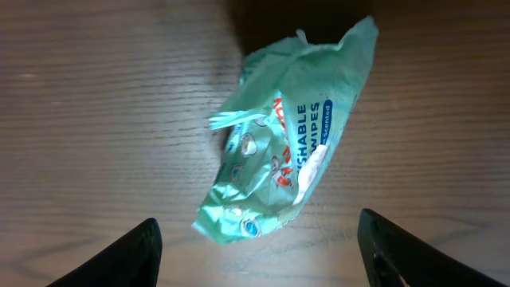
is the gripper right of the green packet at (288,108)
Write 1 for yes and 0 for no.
0
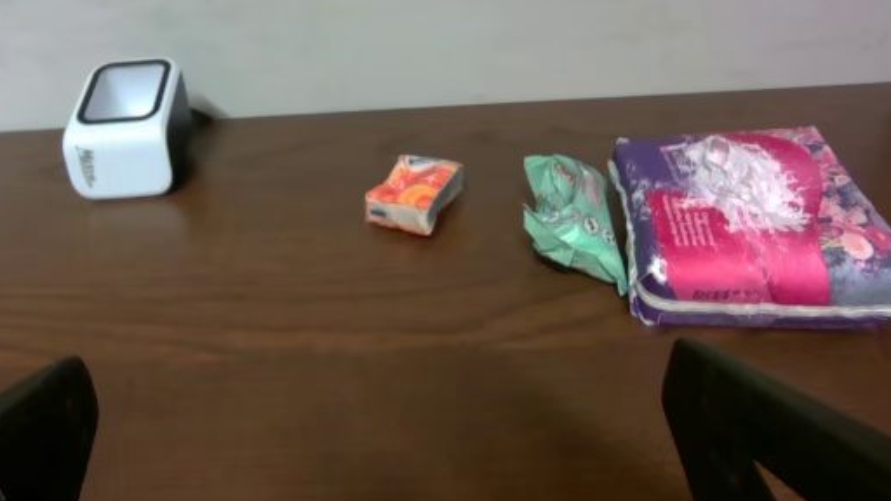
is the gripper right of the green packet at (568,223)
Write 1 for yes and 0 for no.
0
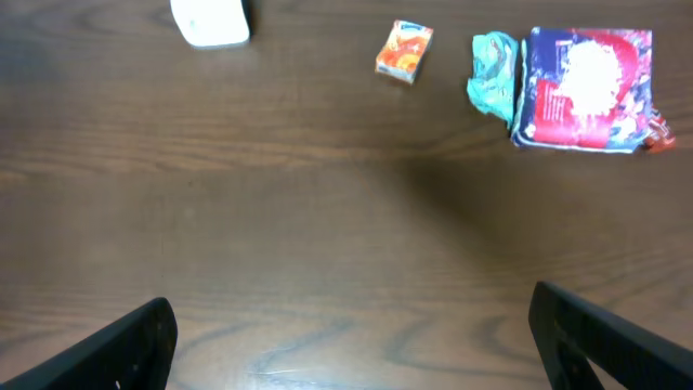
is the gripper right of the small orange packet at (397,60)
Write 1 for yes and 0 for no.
0
